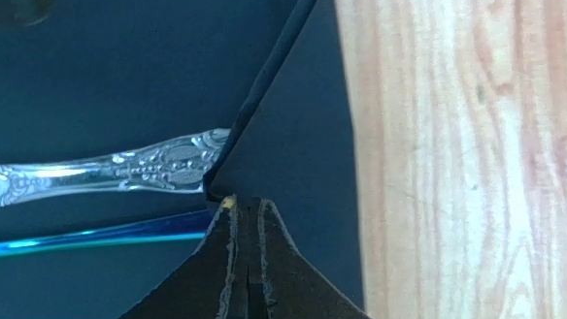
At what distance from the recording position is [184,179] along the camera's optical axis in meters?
0.201

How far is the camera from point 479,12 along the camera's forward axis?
0.611 feet

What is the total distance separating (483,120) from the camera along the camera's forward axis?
19.2 cm

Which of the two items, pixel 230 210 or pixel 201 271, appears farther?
pixel 230 210

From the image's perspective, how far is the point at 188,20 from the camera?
0.194 meters

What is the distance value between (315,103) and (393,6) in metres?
0.037

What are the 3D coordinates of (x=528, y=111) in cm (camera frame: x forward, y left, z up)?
(19.0, -7.2, 1.5)

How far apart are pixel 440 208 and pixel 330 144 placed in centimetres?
3.9

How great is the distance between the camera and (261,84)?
0.640 feet

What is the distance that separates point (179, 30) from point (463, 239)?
11.0cm

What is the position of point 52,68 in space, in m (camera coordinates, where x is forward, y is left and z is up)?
(0.201, 0.075, 0.030)

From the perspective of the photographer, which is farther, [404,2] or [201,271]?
[404,2]

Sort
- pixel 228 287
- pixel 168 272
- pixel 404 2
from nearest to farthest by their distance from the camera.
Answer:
pixel 228 287 → pixel 404 2 → pixel 168 272

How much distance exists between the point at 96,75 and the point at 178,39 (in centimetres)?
2.9

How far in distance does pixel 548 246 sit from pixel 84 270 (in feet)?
0.489

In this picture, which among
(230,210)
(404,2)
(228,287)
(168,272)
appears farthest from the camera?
(168,272)

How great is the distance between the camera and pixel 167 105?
0.199m

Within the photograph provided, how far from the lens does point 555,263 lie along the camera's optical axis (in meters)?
0.197

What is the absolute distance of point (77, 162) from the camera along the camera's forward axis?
0.204m

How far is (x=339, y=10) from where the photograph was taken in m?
0.190

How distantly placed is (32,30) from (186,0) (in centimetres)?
5.2

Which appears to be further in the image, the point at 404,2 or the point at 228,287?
the point at 404,2

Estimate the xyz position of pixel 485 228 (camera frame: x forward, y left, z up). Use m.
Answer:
(0.197, -0.062, -0.021)
